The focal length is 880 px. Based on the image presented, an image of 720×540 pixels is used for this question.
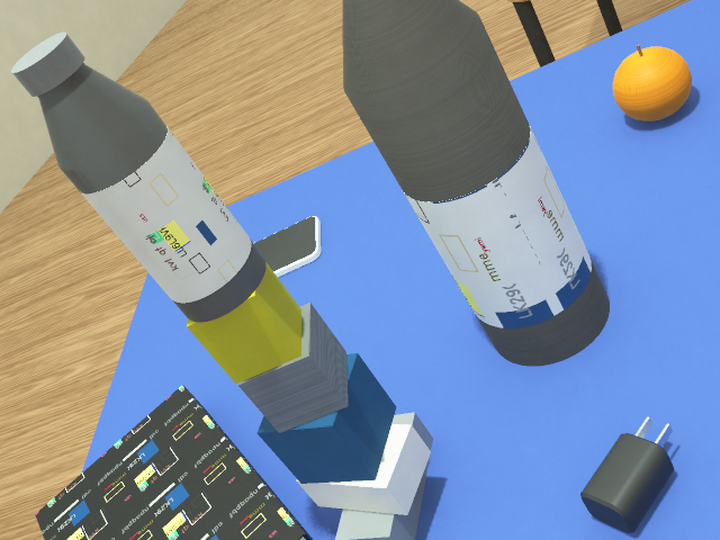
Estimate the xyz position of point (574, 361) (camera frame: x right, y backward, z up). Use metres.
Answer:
(0.145, -0.600, -0.062)

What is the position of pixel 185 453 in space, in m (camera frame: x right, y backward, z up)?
(-0.135, -0.675, -0.142)

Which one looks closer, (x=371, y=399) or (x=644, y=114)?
(x=371, y=399)

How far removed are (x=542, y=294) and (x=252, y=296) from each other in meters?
0.210

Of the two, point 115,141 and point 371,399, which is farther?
point 371,399

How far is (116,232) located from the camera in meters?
0.427

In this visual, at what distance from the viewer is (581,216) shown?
0.706 m

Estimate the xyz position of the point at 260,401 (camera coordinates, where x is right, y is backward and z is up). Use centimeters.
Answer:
(-5.6, -49.4, -7.4)

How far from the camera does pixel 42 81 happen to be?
1.252 feet

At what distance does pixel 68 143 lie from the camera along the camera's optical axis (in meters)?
0.394

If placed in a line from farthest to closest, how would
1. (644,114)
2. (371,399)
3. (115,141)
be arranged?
(644,114)
(371,399)
(115,141)

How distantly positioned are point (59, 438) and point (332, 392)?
169.3 centimetres

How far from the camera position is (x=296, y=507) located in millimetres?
625

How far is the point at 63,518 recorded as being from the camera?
2.265ft

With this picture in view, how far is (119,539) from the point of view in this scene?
2.099 feet

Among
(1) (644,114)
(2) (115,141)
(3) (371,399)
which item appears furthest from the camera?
(1) (644,114)

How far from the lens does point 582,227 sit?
0.696 metres

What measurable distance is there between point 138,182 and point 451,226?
0.210 m

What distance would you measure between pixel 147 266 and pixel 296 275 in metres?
0.411

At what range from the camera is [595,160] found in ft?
2.462

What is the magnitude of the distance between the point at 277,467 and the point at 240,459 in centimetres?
3.6

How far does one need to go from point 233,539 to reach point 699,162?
44.5cm
